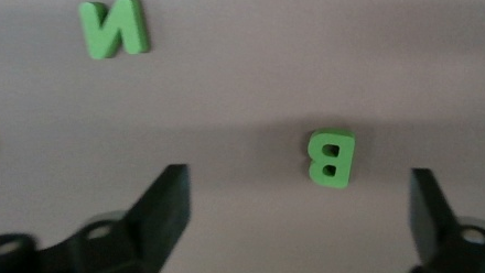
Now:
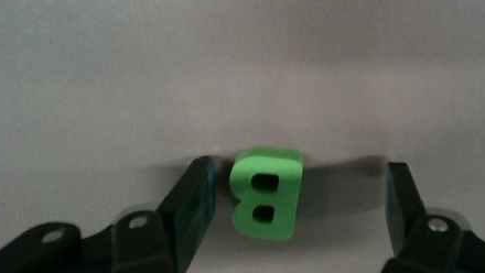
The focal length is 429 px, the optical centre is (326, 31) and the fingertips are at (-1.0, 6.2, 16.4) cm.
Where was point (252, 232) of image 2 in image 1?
[322, 182]
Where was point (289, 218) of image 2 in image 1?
[345, 174]
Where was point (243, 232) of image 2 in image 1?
[316, 181]
